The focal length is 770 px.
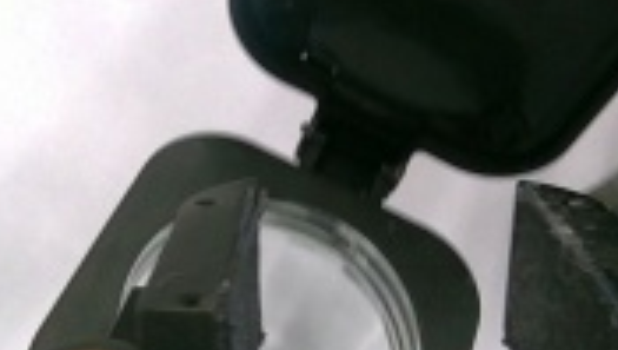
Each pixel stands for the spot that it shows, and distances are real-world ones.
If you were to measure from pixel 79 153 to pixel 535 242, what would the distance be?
17.6 centimetres

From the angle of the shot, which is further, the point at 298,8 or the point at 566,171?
the point at 566,171

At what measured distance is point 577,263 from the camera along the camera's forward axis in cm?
8.5

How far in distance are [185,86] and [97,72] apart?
0.03 meters

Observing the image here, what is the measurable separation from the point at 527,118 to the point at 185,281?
8.7 cm

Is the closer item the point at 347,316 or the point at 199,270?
the point at 199,270

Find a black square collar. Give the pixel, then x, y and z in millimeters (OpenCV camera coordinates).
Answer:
(436,341), at (25, 32, 146)

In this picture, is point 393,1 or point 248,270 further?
point 393,1

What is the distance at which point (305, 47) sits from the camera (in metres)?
0.15

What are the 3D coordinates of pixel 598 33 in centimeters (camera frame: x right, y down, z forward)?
(4.8, -2.3, 12.9)

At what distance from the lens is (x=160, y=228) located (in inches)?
5.60

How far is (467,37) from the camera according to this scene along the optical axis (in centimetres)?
13.8

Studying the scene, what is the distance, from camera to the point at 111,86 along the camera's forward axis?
0.26 meters

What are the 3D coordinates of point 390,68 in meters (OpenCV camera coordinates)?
(0.015, -0.020, 0.148)

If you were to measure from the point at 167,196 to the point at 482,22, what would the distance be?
66 mm

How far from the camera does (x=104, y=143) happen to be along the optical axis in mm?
247

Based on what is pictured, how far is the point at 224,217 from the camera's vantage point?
99 mm

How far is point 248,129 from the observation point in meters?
0.27
